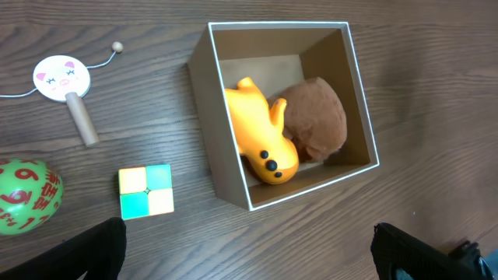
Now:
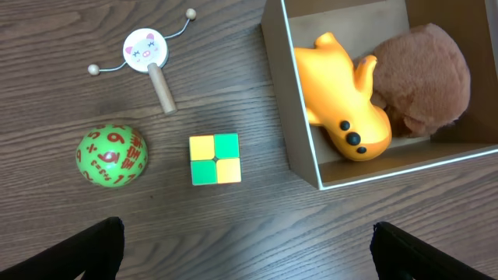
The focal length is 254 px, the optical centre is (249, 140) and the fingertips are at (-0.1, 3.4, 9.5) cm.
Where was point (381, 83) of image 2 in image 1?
[289, 120]
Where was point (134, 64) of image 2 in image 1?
[47, 91]
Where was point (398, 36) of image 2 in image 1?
[298, 85]
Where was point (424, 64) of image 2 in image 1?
[317, 107]
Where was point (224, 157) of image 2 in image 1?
[156, 188]
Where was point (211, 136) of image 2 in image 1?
[143, 168]
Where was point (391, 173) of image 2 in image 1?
[300, 192]
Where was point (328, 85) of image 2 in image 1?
[250, 121]
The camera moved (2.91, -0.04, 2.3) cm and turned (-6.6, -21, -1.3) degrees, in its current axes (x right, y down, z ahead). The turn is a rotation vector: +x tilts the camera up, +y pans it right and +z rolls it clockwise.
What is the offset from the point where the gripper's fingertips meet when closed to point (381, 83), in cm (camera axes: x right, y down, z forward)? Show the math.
In image 1: (289, 120)
Lens distortion: small, but the shift is too small to rely on once the turn is undone
Depth by eye ≈ 26.0 cm
Right of the camera = (x − centre x) × depth / focal length = (381 − 249) × 26.0 / 254 = 13.5 cm
Down from the camera = (y − centre y) × depth / focal length = (83 − 140) × 26.0 / 254 = -5.8 cm
Offset = (right, down, depth) − fingertips = (13.5, -5.8, 26.0) − (-0.1, 3.4, 9.5) = (13.6, -9.2, 16.5) cm
If I closed now, would that point be between the fingertips? no
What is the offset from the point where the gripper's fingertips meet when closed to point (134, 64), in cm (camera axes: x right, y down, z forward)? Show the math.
In image 1: (47, 91)
Lens distortion: small
With the camera's turn undone = (47, 91) rotated by (6.6, 21, 1.3) degrees = (167, 69)
Parallax in x = 167 − 134 = 33 px
Pixels from centre = 167 − 249 = -82 px
Depth = (focal length × move right − pixels from centre × move ahead) / parallax = (254 × 2.91 − (-82) × 2.3) / 33 = (739.14 − (-188.6)) / 33 = 927.74 / 33 = 28.1 cm
Right of the camera ≈ -12.9 cm
Down from the camera ≈ -8.6 cm
Offset = (right, down, depth) − fingertips = (-12.9, -8.6, 28.1) − (-0.1, 3.4, 9.5) = (-12.8, -12.0, 18.6) cm
If I closed now, would that point be between the fingertips? no
